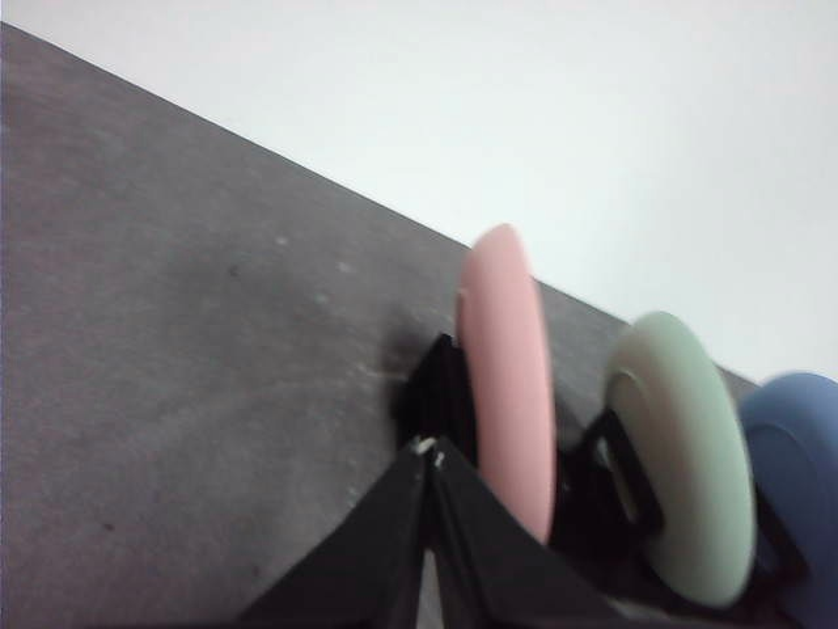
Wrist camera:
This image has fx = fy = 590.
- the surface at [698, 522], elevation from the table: 4 in
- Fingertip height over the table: 8 in
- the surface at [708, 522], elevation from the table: 4 in
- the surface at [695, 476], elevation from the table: 5 in
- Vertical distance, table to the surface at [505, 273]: 7 in
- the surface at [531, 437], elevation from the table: 5 in
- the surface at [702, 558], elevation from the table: 4 in
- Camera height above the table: 11 in
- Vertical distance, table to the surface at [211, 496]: 0 in
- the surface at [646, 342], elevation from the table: 6 in
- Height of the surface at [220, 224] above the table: 0 in
